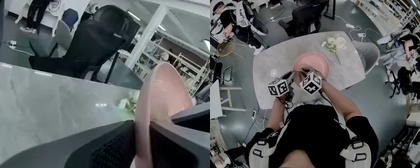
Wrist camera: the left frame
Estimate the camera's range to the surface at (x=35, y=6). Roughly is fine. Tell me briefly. Estimated at 2331 millimetres.
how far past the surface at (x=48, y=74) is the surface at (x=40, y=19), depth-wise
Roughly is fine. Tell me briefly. About 2027 millimetres further away.
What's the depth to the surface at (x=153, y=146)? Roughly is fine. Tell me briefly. Somewhere near 93 millimetres.
